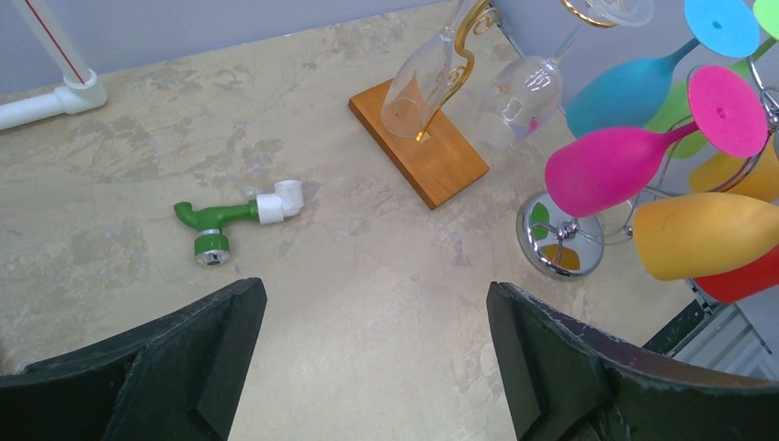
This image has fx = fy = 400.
Sweeping a sheet leftward across the whole view, which ends up covered first: the green tap fitting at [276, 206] or the yellow cup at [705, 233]?
=> The yellow cup
In a horizontally flipped copy of this photo, which side of the yellow cup would the green tap fitting be on: left or right?
=> Right
